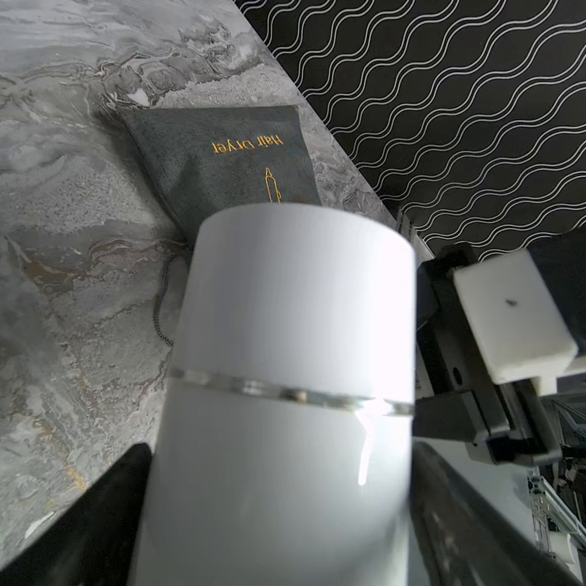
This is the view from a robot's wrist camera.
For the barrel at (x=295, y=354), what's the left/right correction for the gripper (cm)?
Right by 0.2 cm

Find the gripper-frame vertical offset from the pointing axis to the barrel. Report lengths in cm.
Up by 4.5 cm

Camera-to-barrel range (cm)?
6.7 cm

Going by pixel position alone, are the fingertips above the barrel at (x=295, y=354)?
No

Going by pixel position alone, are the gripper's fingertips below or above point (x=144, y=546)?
Above

